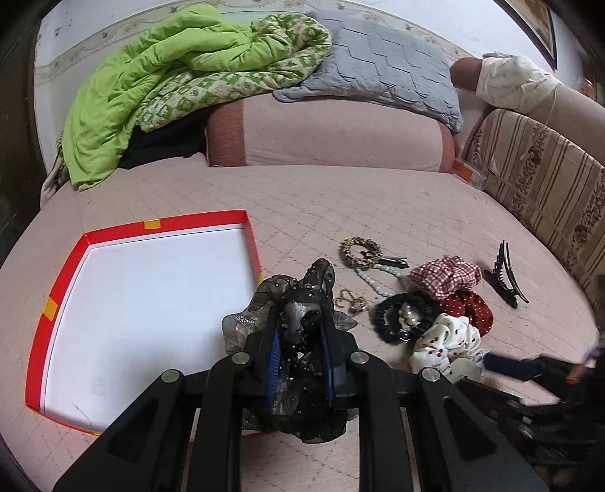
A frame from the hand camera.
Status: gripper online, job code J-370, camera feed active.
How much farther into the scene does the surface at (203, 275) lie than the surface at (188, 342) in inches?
2.4 inches
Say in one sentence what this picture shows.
The picture shows a robot gripper among hair accessories and a shallow tray on a padded pink surface, with bedding and cushions behind.
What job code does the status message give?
The job code is J-370.
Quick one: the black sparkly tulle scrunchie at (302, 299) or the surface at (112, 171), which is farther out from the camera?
The surface at (112, 171)
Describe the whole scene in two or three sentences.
A black gripper is over a pink quilted surface, with a sheer, sparkly black piece of fabric at its jaws. A white tray with a red rim lies to the left, and scrunchies, bracelets and a black hair clip are spread out to the right. Cushions and a bright green blanket are piled at the back.
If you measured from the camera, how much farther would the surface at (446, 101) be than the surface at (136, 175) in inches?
4.9 inches
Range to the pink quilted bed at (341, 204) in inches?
15.5 inches
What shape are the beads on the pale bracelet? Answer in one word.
Round
